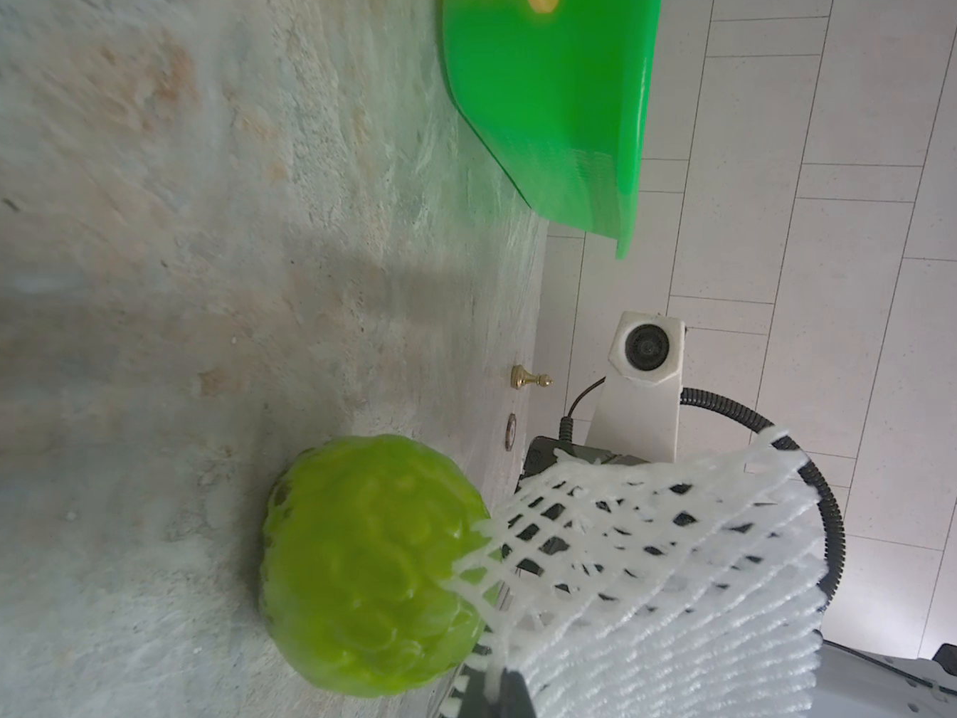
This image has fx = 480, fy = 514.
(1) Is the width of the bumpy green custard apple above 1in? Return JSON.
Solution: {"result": true}
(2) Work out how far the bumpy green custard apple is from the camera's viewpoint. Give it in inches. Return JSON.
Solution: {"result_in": 5.0}
